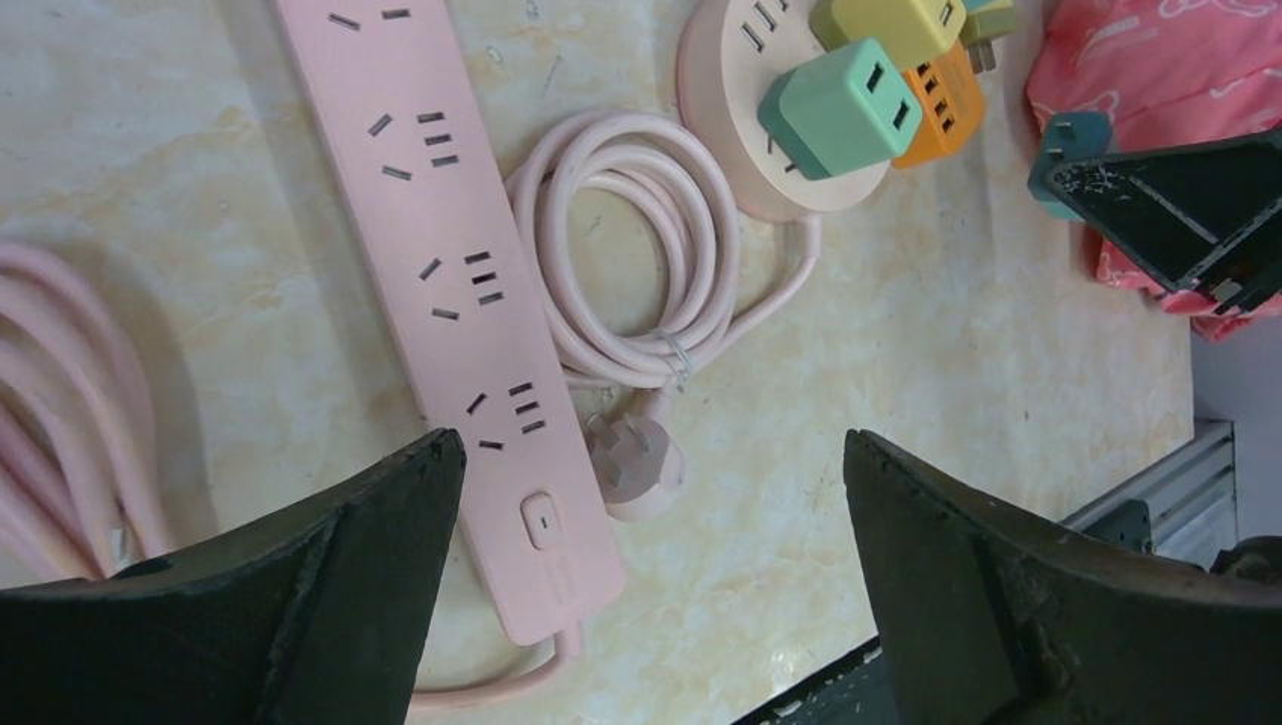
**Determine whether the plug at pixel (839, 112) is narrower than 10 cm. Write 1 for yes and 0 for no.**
1

